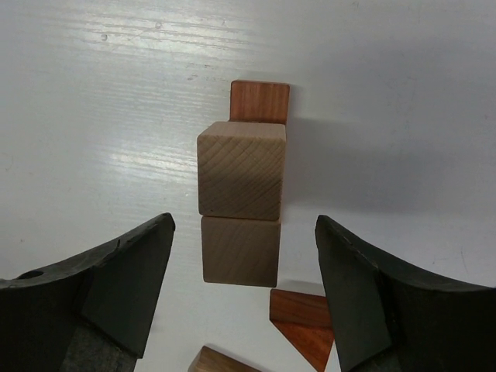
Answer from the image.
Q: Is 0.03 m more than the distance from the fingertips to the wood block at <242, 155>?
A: nope
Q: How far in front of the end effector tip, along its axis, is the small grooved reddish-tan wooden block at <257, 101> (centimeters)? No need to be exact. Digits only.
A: 5
